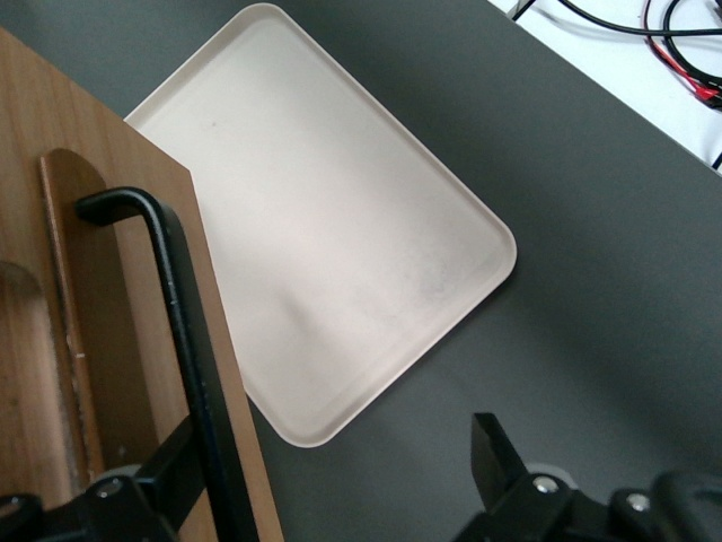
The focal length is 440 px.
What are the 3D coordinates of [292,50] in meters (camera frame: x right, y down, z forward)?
(-0.075, -0.224, 0.438)

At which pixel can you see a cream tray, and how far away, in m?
(328, 238), 0.408 m

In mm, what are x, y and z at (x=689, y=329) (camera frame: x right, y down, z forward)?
(267, 48, 355)

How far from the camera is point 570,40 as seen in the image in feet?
1.31

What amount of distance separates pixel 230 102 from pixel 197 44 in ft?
0.26

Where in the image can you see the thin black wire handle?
(186,329)

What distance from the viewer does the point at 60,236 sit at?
0.471ft

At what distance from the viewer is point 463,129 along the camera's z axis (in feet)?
1.33

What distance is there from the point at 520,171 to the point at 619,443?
244 mm

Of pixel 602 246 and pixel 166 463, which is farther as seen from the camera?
pixel 602 246

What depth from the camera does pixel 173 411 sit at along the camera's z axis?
0.570ft

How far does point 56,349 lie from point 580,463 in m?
0.37

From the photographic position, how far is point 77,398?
13.2cm

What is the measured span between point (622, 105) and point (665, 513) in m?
0.40

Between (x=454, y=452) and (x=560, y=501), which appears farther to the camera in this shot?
(x=454, y=452)

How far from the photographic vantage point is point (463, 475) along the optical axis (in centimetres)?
36.4

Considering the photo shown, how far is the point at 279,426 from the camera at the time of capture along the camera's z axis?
15.34 inches

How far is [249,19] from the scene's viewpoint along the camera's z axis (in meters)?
0.45

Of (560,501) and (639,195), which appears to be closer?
(560,501)
